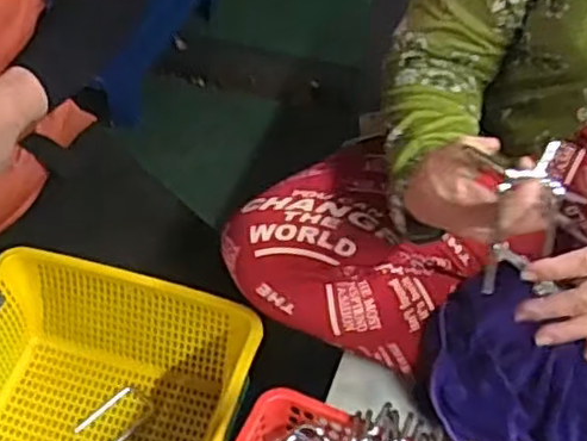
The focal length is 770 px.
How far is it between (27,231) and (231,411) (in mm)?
373

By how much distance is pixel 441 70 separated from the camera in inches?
30.43

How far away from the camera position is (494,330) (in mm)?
759

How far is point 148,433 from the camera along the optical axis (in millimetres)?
836

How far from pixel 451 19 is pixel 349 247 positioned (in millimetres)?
235

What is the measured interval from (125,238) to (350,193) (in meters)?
0.30

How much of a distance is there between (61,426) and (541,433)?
505 millimetres

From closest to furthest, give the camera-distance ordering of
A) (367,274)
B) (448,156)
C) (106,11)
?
(448,156) → (367,274) → (106,11)

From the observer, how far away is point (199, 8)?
218.3 cm

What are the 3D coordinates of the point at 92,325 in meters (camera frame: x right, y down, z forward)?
(-0.235, 0.123, 0.880)

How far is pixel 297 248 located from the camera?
2.414ft

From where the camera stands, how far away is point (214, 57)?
7.475ft

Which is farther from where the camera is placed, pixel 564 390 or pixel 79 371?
pixel 79 371

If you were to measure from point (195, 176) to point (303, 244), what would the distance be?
109.9 cm

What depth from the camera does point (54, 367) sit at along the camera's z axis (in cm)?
86.7

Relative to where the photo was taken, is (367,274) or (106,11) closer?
(367,274)

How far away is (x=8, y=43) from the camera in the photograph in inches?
30.63

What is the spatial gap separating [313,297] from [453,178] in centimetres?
19.0

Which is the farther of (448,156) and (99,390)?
(99,390)

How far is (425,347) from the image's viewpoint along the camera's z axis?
0.76 m

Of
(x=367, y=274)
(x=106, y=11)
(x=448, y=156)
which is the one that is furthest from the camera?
(x=106, y=11)

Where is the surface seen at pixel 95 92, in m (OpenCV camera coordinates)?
(-0.439, -0.283, 1.714)

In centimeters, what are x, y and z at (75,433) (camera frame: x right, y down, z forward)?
(-24.2, 23.6, 82.4)
